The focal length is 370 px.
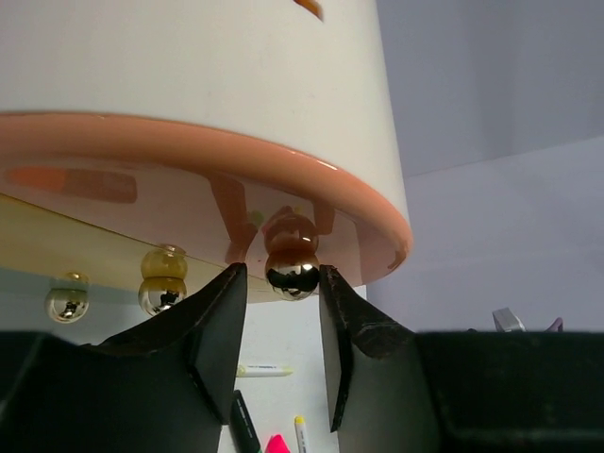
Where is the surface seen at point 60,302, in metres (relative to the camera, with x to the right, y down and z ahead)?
(-0.135, 0.042, 0.211)

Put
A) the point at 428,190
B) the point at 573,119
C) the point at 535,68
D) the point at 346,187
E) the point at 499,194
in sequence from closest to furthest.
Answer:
the point at 346,187
the point at 535,68
the point at 573,119
the point at 499,194
the point at 428,190

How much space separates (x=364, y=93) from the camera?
13.3 cm

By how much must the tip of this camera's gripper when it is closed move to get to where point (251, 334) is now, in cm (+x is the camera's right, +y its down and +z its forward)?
(-5.0, 11.6, 32.1)

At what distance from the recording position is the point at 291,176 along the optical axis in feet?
0.332

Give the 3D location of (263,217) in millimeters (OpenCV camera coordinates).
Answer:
(-10, -4, 121)

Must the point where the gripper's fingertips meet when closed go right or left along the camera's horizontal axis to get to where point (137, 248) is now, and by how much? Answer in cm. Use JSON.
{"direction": "left", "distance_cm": 5.9}

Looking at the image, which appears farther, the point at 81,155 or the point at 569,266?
the point at 569,266

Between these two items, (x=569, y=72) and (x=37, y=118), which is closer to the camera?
(x=37, y=118)

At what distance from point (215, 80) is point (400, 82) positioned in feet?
2.087

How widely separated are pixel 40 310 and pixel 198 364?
0.238 metres

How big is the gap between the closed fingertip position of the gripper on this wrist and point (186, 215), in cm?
4.7

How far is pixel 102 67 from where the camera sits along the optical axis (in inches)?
3.34

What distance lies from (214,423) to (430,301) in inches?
34.17

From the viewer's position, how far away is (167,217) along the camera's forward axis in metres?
0.122

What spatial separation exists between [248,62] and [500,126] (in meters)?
0.838

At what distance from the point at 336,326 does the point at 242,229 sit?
5.7 cm

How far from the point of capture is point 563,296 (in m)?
0.766

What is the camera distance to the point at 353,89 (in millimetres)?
127

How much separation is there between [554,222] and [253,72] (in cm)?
92.3

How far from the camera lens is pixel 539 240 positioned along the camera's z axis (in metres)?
0.816

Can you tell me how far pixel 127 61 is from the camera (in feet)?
0.284

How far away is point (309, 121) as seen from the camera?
106 millimetres

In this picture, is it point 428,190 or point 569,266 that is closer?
point 569,266

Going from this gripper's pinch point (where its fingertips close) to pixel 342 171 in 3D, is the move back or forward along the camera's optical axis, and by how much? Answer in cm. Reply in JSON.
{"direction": "back", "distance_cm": 3.9}

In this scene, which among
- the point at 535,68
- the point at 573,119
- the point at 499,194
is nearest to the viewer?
the point at 535,68

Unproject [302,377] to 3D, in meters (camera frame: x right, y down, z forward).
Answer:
(0.011, 0.225, 0.563)
